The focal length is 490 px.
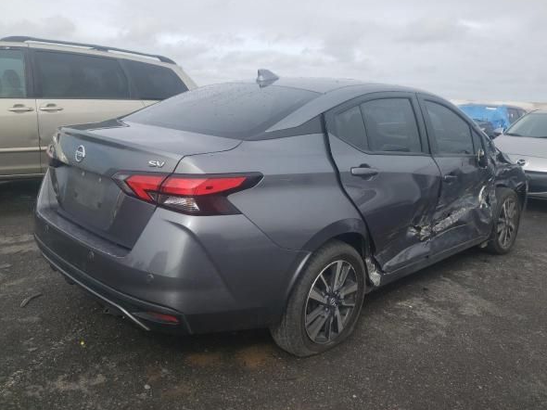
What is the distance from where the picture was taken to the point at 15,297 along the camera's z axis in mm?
3278

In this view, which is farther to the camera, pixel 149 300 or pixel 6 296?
pixel 6 296

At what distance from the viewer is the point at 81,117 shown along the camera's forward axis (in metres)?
5.53

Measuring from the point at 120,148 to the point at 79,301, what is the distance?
136cm

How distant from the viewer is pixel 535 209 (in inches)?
282

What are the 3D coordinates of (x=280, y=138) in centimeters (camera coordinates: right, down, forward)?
(4, -35, 255)

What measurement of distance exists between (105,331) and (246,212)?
1.29m

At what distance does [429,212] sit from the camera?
3.49 m

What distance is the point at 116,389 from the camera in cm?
238

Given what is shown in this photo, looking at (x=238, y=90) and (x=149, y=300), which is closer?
(x=149, y=300)

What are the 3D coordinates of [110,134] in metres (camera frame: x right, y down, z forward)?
(-0.85, -0.36, 2.56)

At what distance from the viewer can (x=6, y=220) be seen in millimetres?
5000

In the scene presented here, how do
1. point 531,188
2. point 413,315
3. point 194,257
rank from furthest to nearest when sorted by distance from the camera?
1. point 531,188
2. point 413,315
3. point 194,257

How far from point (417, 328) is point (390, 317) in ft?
0.66

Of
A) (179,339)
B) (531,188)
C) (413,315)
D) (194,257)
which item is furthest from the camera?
(531,188)

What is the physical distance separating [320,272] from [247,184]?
680 mm

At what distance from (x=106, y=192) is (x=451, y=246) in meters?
2.72

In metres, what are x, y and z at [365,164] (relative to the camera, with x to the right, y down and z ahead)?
(0.55, -0.24, 2.89)

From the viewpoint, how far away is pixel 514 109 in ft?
68.0

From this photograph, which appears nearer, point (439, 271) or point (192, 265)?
point (192, 265)

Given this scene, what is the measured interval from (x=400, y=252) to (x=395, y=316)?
455 millimetres

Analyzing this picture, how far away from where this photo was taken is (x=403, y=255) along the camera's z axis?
3307 millimetres

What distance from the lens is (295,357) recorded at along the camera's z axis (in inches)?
108
